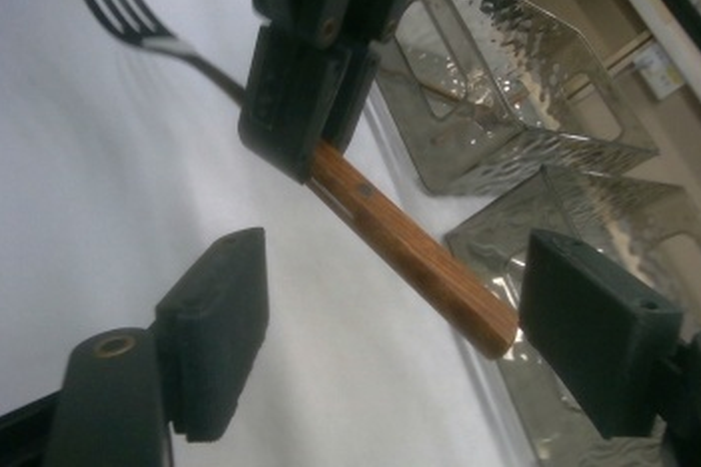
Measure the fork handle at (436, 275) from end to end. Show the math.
Real size ~ 7.6 cm
Opposite edges: (314, 166), (510, 342)
Apparent size = sqrt((510 - 314)**2 + (342 - 166)**2) = 263 px
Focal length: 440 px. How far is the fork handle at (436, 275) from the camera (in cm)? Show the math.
Distance = focal length * real size / apparent size = 440 * 7.6 / 263 = 12.7 cm
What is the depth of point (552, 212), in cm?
21.6
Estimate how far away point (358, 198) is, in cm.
13.0
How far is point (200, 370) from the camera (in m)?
0.065
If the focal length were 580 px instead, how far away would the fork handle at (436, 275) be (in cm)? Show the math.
Distance = focal length * real size / apparent size = 580 * 7.6 / 263 = 16.8 cm
